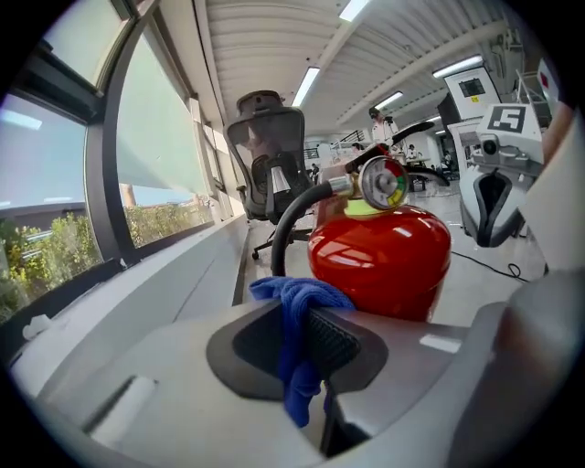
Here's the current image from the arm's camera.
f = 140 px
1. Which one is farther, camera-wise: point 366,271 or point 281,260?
Point 281,260.
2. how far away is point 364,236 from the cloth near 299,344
9.9 cm.
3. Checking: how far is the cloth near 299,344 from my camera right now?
8.9 cm.
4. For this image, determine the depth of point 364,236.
10.3 cm.
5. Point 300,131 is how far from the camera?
76.9 cm.
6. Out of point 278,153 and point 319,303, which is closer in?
Point 319,303.
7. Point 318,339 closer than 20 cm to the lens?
Yes.
